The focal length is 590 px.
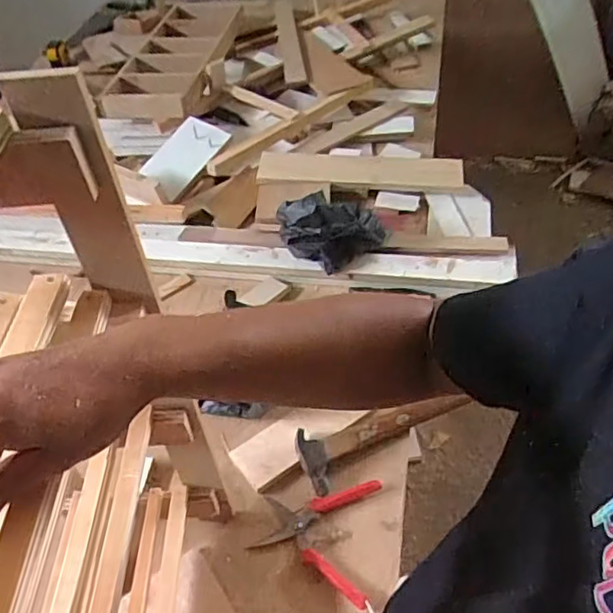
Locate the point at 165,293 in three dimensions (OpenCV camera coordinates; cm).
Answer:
(-26.2, -2.5, 110.1)

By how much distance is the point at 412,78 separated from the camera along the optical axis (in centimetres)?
166.6

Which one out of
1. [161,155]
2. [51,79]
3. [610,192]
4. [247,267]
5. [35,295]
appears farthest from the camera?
[610,192]

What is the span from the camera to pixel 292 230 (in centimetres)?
103.3

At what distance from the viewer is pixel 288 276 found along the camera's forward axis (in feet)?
3.47

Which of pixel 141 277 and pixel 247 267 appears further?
pixel 247 267

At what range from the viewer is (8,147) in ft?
1.20

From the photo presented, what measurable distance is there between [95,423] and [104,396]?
0.02m

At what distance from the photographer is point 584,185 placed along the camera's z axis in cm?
248.3

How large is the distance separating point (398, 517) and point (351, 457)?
0.315 feet

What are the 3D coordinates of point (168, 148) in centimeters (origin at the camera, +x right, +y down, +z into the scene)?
(-29.9, -34.2, 128.5)

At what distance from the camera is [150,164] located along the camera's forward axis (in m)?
1.31

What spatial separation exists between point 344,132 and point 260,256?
49.7 cm

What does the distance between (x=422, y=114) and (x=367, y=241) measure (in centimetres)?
65.9

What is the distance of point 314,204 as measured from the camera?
3.340 feet

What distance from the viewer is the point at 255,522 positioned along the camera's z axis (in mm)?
779

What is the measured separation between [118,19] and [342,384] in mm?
1816

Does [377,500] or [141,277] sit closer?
[141,277]

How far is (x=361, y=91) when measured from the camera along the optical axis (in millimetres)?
1535

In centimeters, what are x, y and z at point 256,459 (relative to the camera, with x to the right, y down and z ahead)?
(-6.9, 21.1, 82.1)

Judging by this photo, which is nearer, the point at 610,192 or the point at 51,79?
the point at 51,79

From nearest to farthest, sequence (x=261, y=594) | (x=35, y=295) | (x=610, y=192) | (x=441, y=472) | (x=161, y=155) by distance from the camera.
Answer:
(x=35, y=295) → (x=261, y=594) → (x=161, y=155) → (x=441, y=472) → (x=610, y=192)

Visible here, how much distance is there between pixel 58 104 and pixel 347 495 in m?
0.60
